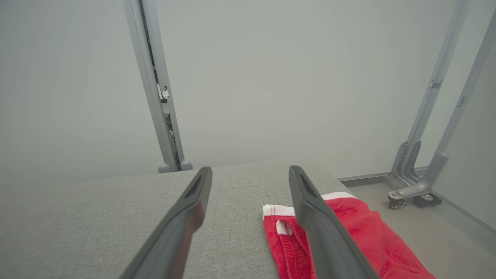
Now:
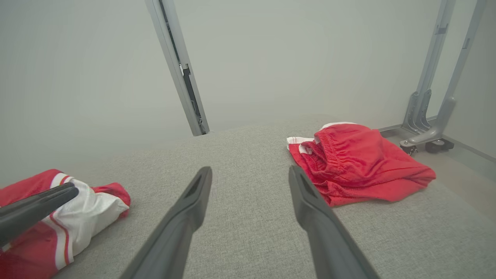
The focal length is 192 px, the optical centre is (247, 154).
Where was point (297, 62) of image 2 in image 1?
[288, 99]
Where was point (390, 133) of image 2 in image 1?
[378, 179]
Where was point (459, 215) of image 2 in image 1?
out of view
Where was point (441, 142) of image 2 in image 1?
[430, 198]
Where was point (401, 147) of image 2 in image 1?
[389, 199]
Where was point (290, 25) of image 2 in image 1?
[283, 61]
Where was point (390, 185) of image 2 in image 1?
out of view
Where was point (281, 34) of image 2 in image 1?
[274, 69]
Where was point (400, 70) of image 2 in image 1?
[391, 119]
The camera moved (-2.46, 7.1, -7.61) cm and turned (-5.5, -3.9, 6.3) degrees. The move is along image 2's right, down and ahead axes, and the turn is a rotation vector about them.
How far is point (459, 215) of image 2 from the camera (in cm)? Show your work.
In image 1: out of view, so can't triangulate
Depth ~ 19.9 cm
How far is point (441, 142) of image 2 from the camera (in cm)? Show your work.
In image 1: (430, 198)
Lens distortion: too large to triangulate
Depth ~ 77.9 cm
